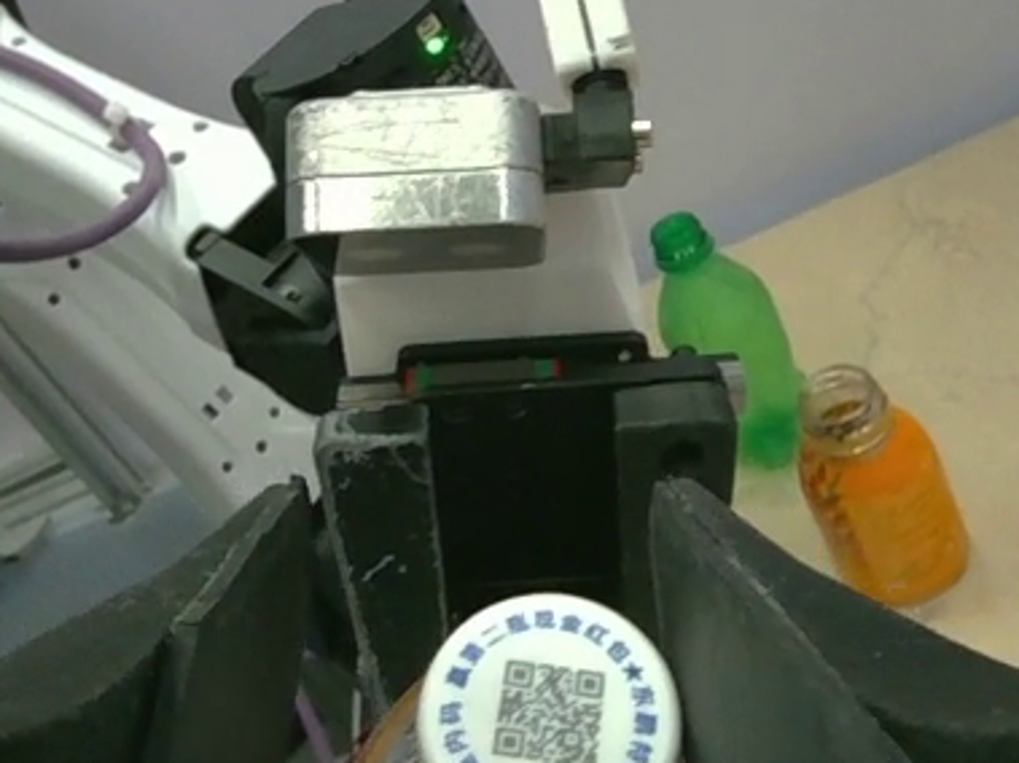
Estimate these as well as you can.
(1) From the camera's perspective, is 'to the left of the white cap at column 547, row 713' a wrong description of where the green bottle at column 719, row 315 is?
Solution: yes
(2) To push the green cap at column 681, row 240 away from the small orange bottle at column 877, row 490, should I put my hand on the left or right side of the green cap at column 681, row 240, as seen from the camera?
Solution: right
(3) Suppose a cable pulls the white cap at column 547, row 713 and the green bottle at column 719, row 315 toward the lens at the same speed. Does the green bottle at column 719, row 315 arrive first?
Solution: no
(4) Which is nearer to bumping into the bottom border of the picture: the small orange bottle at column 877, row 490 or the green bottle at column 719, row 315?
Solution: the small orange bottle
(5) Which wording, farther from or closer to, turns 'the green cap at column 681, row 240 is ___ the lens than the white cap at column 547, row 713' into an incorrect statement?
Solution: closer to
(6) With a dark bar growing down from the image's top, would the small orange bottle at column 877, row 490 stay uncovered longer than the green cap at column 681, row 240?
Solution: yes
